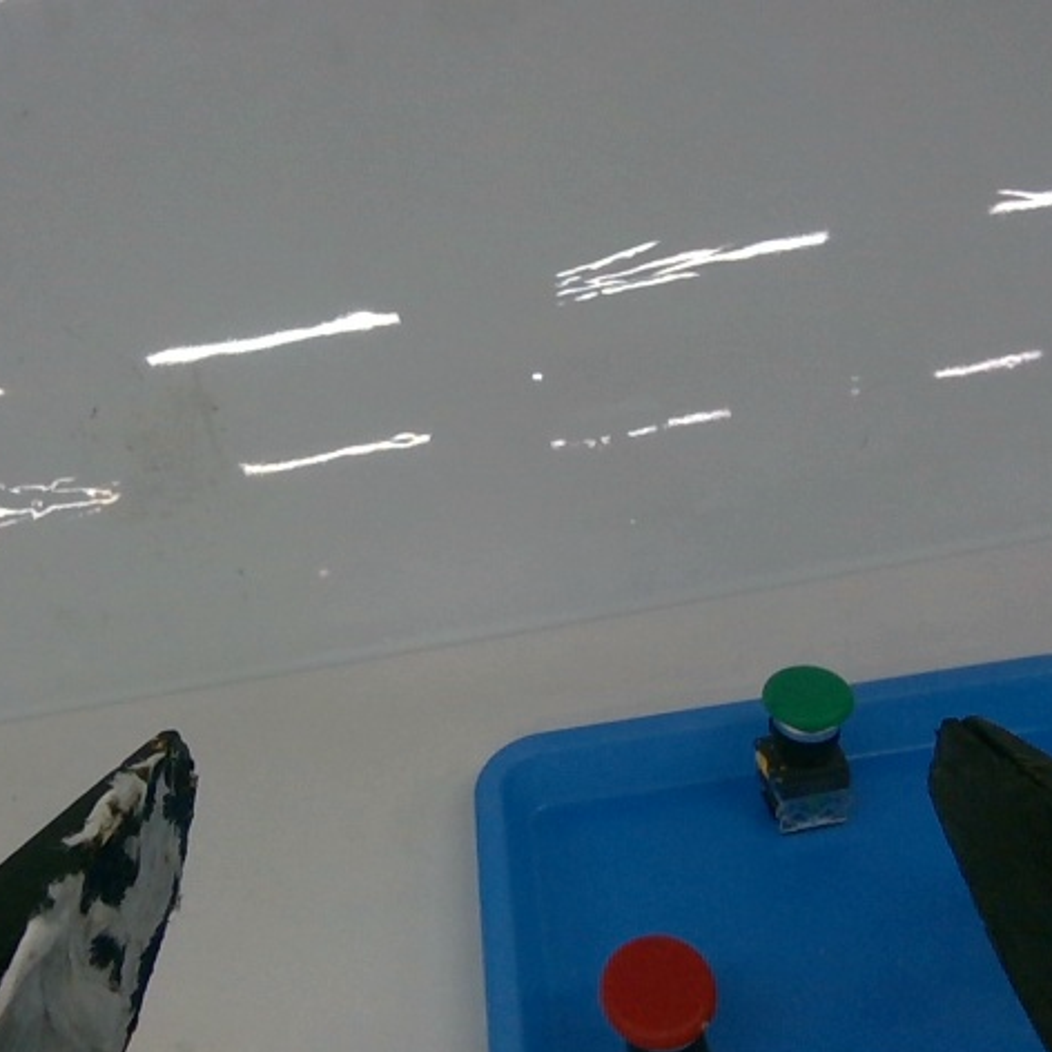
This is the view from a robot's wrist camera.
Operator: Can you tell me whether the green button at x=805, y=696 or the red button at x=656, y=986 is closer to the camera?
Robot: The red button.
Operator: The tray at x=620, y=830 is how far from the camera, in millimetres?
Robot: 438 mm.
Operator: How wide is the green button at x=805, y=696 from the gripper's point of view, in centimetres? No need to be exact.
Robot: 4 cm.
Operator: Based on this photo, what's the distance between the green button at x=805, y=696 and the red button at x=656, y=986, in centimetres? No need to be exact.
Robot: 15 cm.
